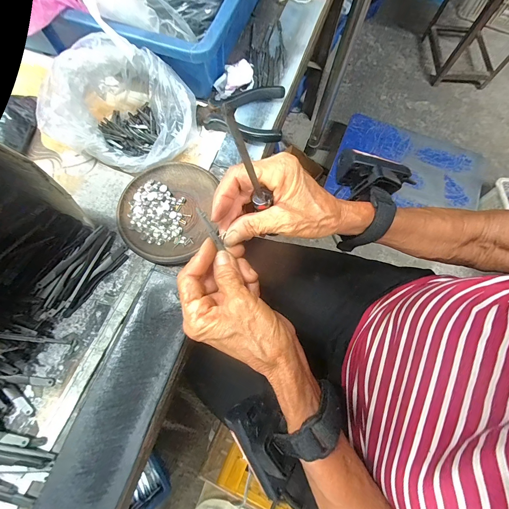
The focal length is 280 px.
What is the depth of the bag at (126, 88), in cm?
29.7
